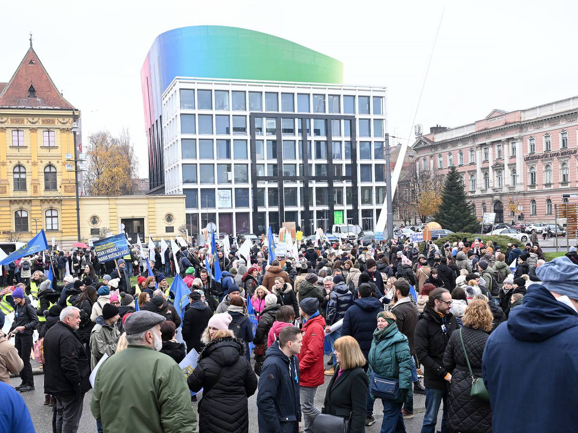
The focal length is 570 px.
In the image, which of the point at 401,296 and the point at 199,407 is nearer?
the point at 199,407

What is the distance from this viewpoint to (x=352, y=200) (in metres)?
79.4

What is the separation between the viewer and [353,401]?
16.0 feet

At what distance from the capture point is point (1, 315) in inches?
254

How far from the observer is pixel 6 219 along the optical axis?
53.9 meters

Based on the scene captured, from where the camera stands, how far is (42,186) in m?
54.6

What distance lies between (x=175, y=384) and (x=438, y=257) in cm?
1326

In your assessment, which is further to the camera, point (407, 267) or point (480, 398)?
point (407, 267)

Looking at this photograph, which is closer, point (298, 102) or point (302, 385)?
point (302, 385)

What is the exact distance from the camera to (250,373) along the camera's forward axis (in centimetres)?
533

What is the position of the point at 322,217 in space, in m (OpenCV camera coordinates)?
(4.50, 0.17, 77.69)

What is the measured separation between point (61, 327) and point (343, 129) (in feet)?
247

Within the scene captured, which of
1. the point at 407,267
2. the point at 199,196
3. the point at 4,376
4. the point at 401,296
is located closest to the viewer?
the point at 4,376

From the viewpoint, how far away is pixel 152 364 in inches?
157

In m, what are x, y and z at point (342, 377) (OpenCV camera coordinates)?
(0.47, 1.42, 5.00)

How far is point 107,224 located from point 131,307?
50.7 meters

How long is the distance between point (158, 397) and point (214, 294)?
11593mm

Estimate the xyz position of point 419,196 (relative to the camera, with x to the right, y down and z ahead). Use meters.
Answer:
(17.84, -2.70, 78.58)

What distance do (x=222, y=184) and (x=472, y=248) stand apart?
169 feet

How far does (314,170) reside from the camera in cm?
7775

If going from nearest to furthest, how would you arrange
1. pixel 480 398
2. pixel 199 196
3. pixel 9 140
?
pixel 480 398 → pixel 9 140 → pixel 199 196

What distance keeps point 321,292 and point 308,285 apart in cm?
30

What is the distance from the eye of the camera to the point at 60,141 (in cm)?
5487
